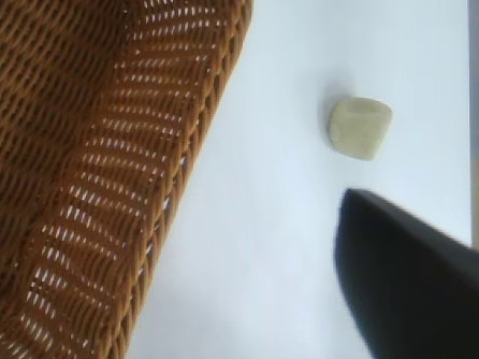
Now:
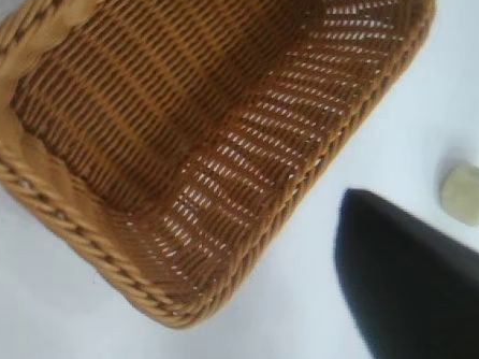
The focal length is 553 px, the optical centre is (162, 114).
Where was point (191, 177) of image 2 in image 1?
[40, 256]
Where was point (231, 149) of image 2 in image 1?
[75, 209]
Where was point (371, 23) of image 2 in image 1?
[191, 10]
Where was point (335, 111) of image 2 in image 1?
[173, 132]
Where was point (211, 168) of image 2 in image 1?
[58, 237]
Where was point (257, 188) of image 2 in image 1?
[110, 254]
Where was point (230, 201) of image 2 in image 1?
[84, 278]
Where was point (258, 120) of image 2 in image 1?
[98, 162]
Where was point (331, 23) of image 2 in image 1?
[152, 18]
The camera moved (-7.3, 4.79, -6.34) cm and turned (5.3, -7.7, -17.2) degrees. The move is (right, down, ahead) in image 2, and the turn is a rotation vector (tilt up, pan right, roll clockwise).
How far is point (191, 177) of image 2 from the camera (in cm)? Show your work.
Same point in image 1: (40, 256)
Lens distortion: small
Corrected for the turn = (40, 256) rotated by (-5.3, 7.7, 17.2) degrees = (69, 275)
Disparity in x = 69 - 191 = -122 px
Pixels from centre = 69 - 162 = -93 px
Depth = (focal length × move right - pixels from centre × move ahead) / disparity = (553 × (-7.3) - (-93) × (-6.34)) / (-122) = (-4036.9 - 589.62) / (-122) = -4626.52 / (-122) = 37.9 cm
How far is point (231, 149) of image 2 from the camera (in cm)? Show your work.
Same point in image 1: (75, 209)
Lens distortion: small
Corrected for the turn = (75, 209) rotated by (-5.3, 7.7, 17.2) degrees = (116, 241)
Disparity in x = 116 - 231 = -115 px
Pixels from centre = 116 - 162 = -46 px
Depth = (focal length × move right - pixels from centre × move ahead) / disparity = (553 × (-7.3) - (-46) × (-6.34)) / (-115) = (-4036.9 - 291.64) / (-115) = -4328.54 / (-115) = 37.6 cm
